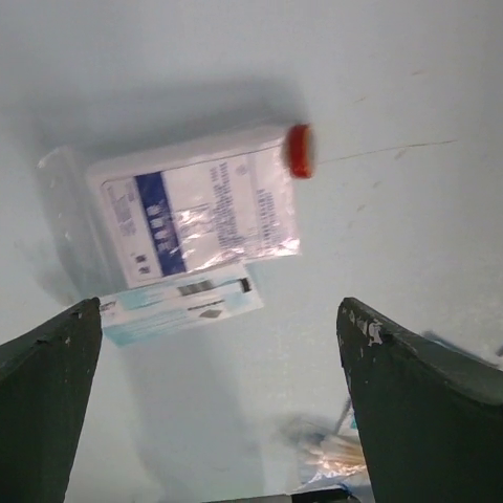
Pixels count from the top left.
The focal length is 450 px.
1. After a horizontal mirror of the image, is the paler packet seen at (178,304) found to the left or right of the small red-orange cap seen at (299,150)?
Right.
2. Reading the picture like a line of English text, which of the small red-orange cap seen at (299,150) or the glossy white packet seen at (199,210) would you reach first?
The glossy white packet.
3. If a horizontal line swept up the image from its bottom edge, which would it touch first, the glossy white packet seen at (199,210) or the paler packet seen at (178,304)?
The paler packet.
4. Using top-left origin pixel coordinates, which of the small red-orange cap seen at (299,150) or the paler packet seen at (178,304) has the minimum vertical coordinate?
The small red-orange cap.
